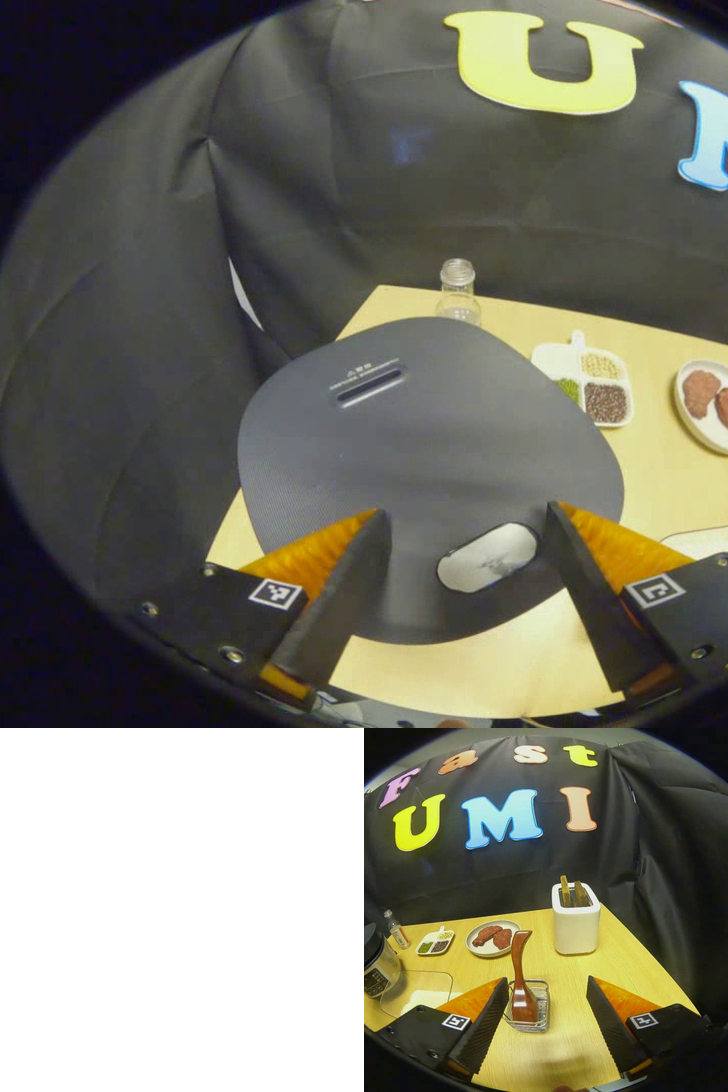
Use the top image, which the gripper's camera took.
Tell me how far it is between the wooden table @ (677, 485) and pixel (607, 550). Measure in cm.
41.8
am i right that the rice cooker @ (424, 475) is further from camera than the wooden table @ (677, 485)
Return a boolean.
false
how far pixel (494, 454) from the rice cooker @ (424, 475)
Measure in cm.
5.0
